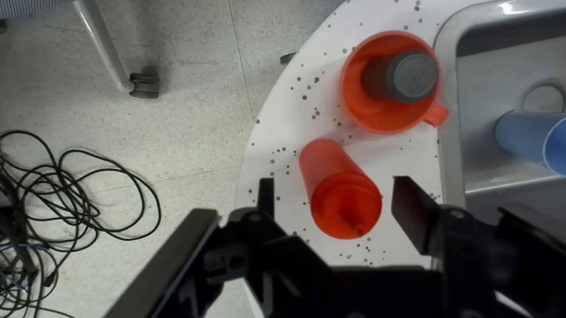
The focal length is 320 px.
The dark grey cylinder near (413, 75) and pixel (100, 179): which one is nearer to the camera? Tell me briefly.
The closer one is the dark grey cylinder near (413, 75).
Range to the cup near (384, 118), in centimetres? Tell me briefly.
Close to 18.9 centimeters.
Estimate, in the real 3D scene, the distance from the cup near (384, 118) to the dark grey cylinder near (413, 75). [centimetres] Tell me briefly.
About 3.1 centimeters apart.
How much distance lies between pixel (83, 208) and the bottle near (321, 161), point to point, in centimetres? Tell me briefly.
Just about 86.3 centimeters.
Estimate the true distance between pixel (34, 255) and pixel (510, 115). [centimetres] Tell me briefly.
108.5 centimeters or so.
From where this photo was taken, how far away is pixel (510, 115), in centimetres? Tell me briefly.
About 28.6 centimeters.
